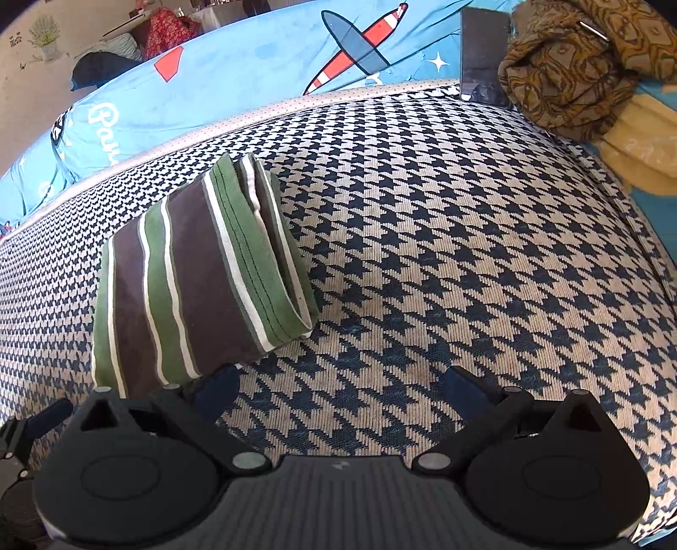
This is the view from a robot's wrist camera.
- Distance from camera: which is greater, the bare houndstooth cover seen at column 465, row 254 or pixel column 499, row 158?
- Pixel column 499, row 158.
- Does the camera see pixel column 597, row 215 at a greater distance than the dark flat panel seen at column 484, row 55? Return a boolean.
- False
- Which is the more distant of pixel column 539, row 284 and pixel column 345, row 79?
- Pixel column 345, row 79.
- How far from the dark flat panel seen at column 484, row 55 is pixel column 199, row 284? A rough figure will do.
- Approx. 46 cm.
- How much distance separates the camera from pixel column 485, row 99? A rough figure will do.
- Approx. 35 cm.
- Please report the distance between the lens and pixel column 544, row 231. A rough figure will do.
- Approx. 19 cm.
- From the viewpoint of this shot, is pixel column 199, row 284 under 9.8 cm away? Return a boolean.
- False
